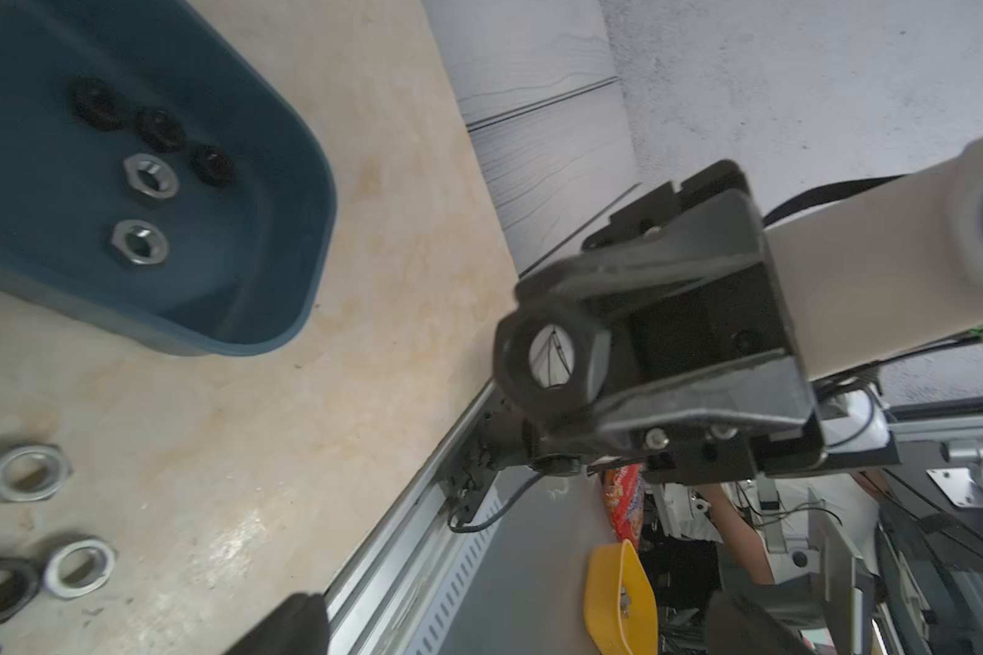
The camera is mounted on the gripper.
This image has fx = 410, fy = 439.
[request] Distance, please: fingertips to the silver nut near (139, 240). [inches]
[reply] 10.9
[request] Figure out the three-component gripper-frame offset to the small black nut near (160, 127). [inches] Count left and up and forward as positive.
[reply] (8.0, 3.8, 8.5)
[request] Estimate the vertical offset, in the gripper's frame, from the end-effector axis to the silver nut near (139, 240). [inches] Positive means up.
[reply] 1.7
